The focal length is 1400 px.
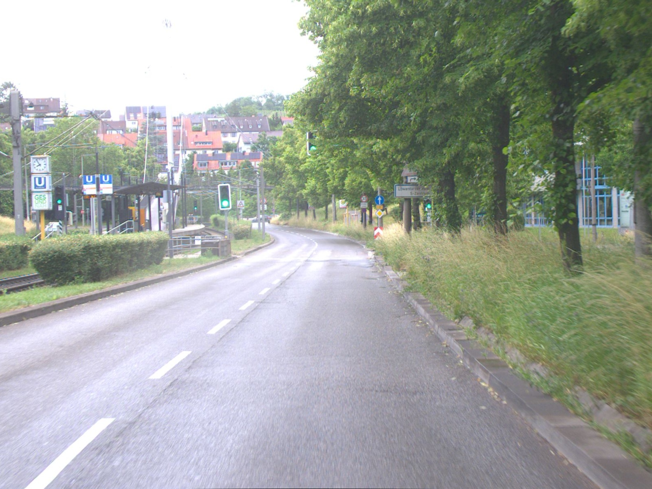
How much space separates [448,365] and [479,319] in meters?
2.53

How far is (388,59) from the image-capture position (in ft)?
83.8

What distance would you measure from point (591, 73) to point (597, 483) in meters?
9.67

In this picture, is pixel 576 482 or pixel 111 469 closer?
pixel 576 482

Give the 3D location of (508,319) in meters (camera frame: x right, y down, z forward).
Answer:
(2.08, 0.85, 15.99)

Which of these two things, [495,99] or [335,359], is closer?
[335,359]

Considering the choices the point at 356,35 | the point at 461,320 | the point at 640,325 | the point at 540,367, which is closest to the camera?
the point at 640,325

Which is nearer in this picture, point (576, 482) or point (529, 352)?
point (576, 482)

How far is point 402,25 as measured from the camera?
2352 centimetres

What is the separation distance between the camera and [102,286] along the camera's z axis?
3281 centimetres

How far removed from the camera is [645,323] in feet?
31.7

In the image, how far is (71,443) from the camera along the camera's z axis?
10.1 metres

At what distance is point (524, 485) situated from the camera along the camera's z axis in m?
8.61

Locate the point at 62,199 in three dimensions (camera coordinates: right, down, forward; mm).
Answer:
(-11660, -2002, 61611)

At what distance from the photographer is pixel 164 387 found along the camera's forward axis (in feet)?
44.9

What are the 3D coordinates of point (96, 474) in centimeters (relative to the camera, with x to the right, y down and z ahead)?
(-145, 145, 883)

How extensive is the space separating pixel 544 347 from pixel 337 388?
6.74 feet

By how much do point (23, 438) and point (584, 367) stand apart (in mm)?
4411

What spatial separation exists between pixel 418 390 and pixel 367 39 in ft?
36.1

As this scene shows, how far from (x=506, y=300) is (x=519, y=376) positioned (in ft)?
11.5

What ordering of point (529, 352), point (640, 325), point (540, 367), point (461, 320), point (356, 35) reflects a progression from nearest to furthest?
point (640, 325)
point (540, 367)
point (529, 352)
point (461, 320)
point (356, 35)

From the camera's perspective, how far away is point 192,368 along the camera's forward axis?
1561 cm

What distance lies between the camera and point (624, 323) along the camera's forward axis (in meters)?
9.92
